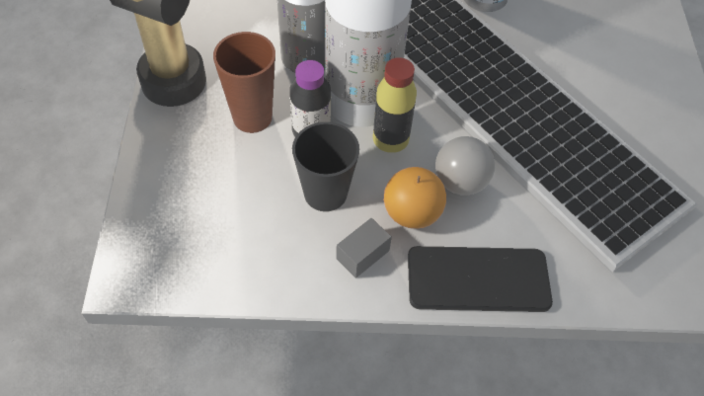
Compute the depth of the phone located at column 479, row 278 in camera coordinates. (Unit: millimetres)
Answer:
Roughly 756mm.
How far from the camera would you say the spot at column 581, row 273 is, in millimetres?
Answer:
773mm.
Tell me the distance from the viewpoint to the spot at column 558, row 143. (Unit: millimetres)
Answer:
Maybe 840mm.
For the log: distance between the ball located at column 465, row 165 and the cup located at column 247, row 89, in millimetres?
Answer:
My estimate is 243mm.
